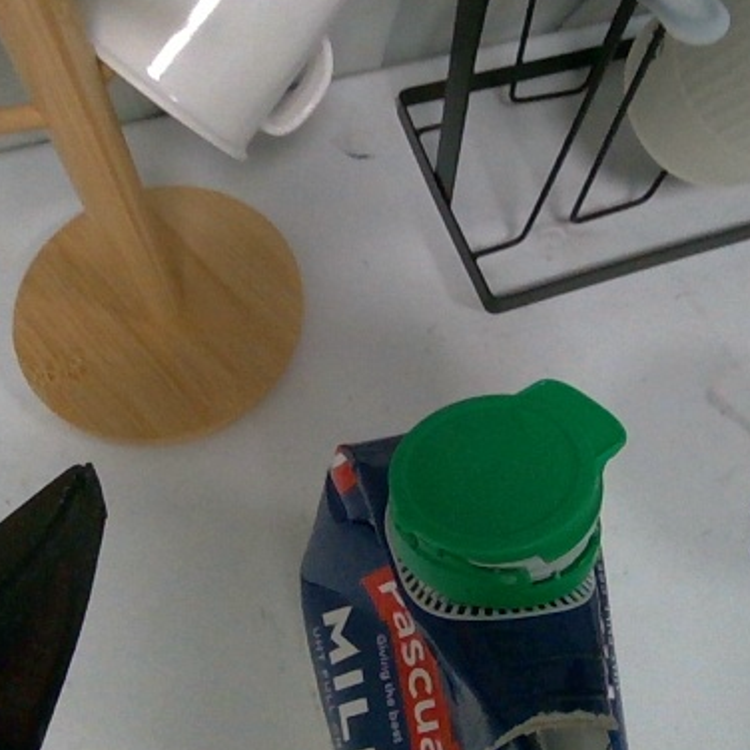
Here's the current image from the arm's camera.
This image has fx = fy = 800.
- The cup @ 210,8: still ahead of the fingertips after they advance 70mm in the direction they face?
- yes
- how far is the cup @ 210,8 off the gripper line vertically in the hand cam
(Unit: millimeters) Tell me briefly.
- Nudge it 30mm up.
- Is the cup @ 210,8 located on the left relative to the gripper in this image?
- yes
